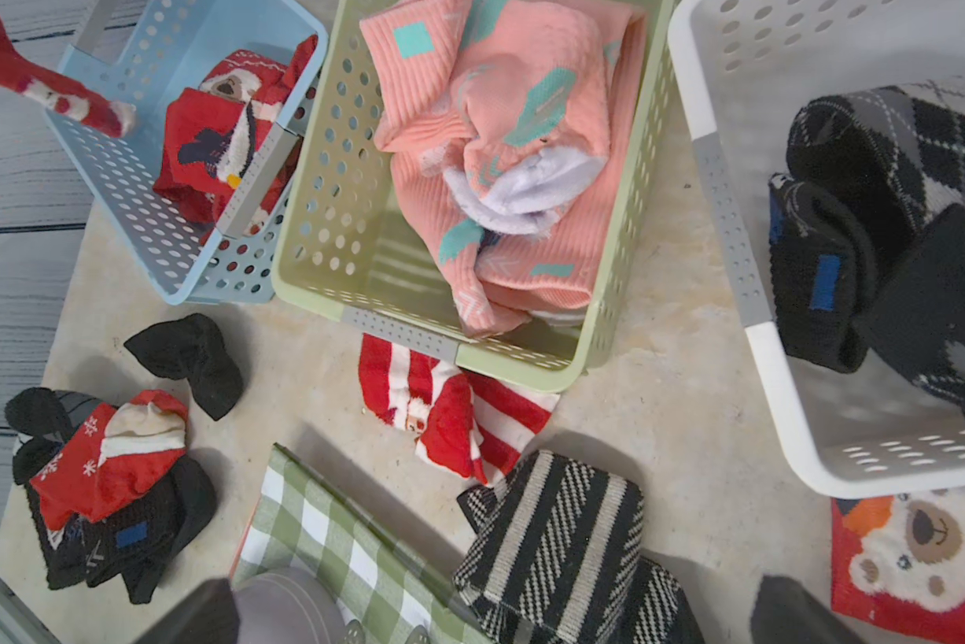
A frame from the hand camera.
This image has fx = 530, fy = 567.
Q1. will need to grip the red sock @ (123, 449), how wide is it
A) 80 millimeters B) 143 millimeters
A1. A

